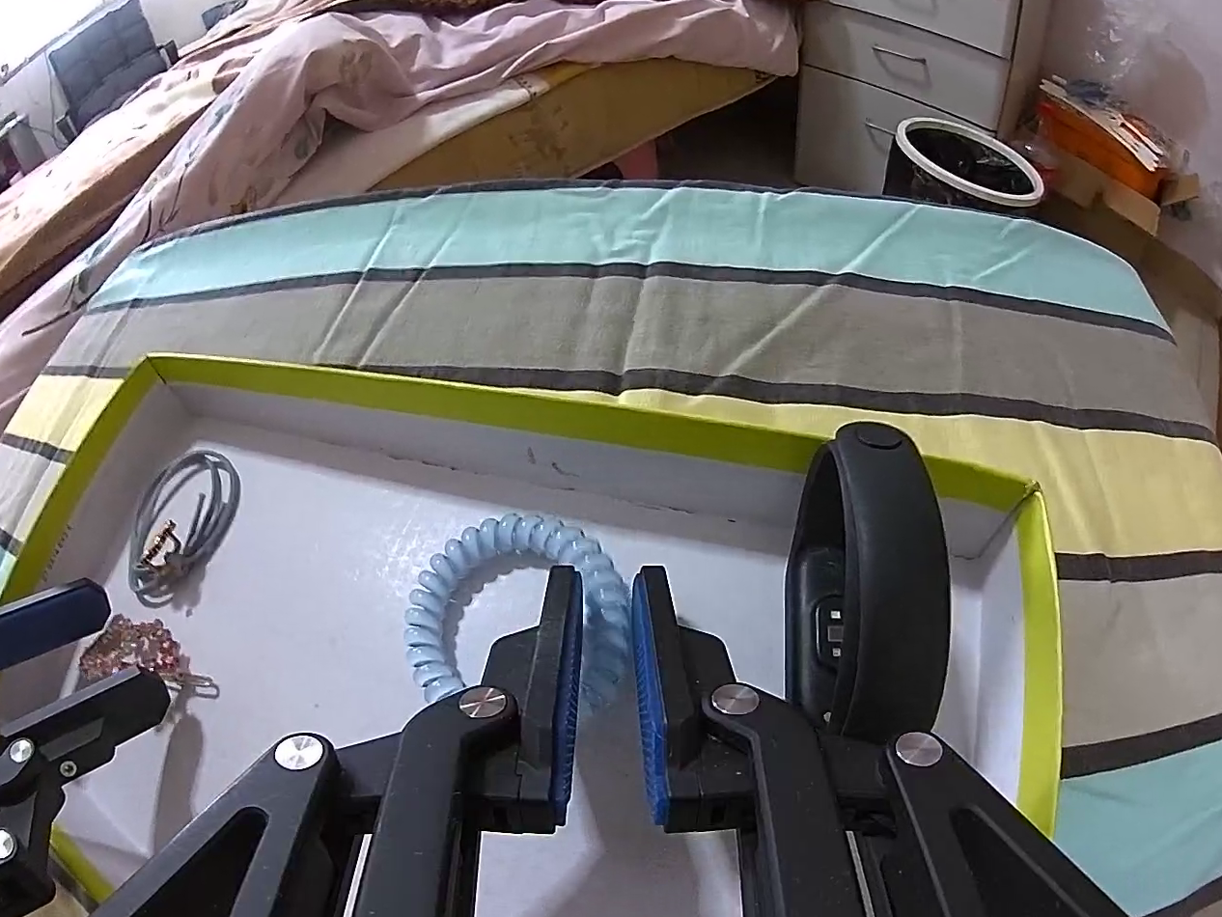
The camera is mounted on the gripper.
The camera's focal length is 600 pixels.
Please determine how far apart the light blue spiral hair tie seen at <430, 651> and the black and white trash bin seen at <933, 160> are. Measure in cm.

The Euclidean distance from the light blue spiral hair tie seen at <430, 651> to the black and white trash bin seen at <933, 160> measures 96.5 cm.

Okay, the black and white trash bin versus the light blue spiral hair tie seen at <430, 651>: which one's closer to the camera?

Comparing the black and white trash bin and the light blue spiral hair tie seen at <430, 651>, the smaller distance from the camera belongs to the light blue spiral hair tie.

